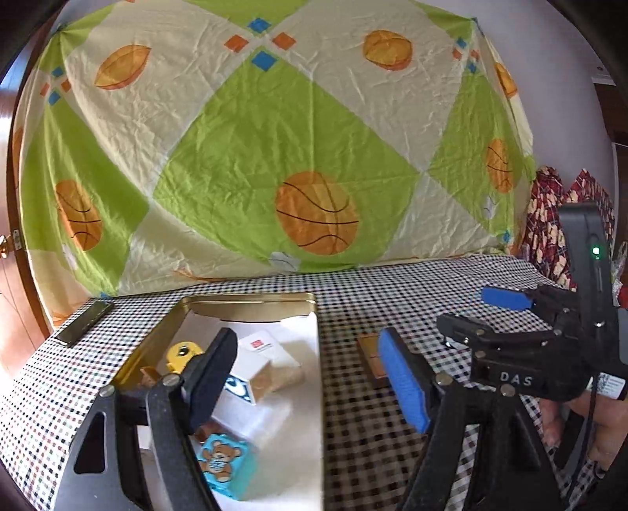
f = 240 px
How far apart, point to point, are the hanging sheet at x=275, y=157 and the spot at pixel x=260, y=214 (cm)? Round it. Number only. 10
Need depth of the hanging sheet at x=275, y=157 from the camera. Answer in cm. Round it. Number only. 38
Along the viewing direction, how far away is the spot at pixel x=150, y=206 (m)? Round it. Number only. 0.38
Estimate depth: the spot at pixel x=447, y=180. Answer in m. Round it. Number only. 0.45
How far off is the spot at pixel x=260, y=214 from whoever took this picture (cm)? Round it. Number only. 41
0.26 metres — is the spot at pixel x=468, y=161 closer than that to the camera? No
